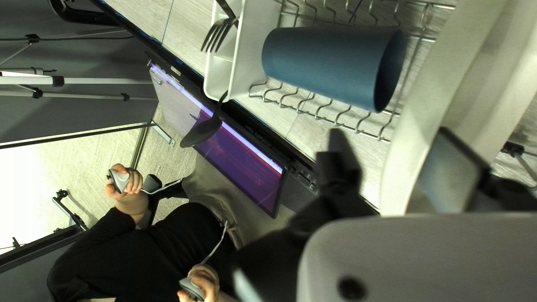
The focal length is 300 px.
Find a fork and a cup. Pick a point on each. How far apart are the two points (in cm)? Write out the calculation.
Fork: at (219, 30), depth ~ 31.9 cm
Cup: at (342, 63), depth ~ 30.9 cm
Offset in the image plane ~ 13.2 cm
Depth offset = 31.9 - 30.9 = 1.0 cm
Distance = sqrt(offset in the image plane**2 + depth offset**2) = sqrt(13.2**2 + 1.0**2) = 13.2 cm
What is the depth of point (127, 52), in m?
1.249
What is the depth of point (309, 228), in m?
0.105
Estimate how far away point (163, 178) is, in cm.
207.9
